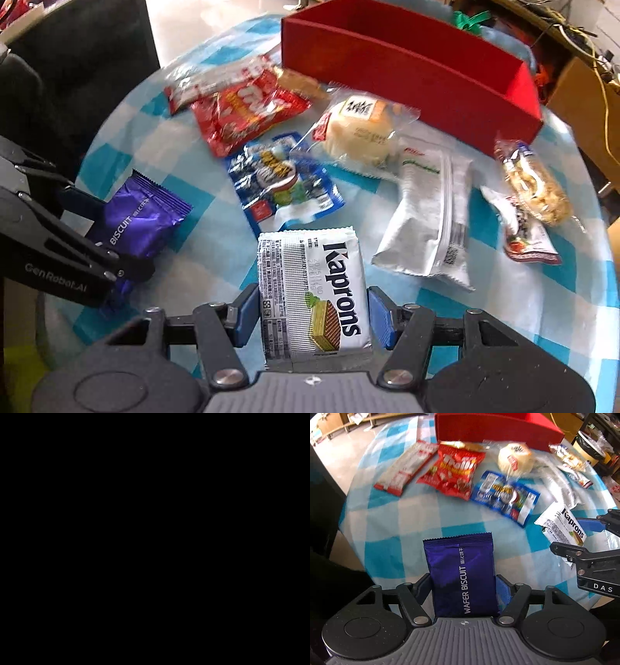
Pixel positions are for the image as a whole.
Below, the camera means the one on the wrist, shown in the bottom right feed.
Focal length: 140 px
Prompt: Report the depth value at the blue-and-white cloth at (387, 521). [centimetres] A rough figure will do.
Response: 18 cm from the camera.

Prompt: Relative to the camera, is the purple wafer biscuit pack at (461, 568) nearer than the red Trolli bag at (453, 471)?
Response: yep

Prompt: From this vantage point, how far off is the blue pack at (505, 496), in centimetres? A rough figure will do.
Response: 18 cm, roughly.

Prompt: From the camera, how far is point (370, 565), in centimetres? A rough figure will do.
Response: Estimated at 15 cm.

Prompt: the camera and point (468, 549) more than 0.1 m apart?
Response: yep

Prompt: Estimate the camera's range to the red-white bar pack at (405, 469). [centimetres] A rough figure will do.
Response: Depth: 20 cm.

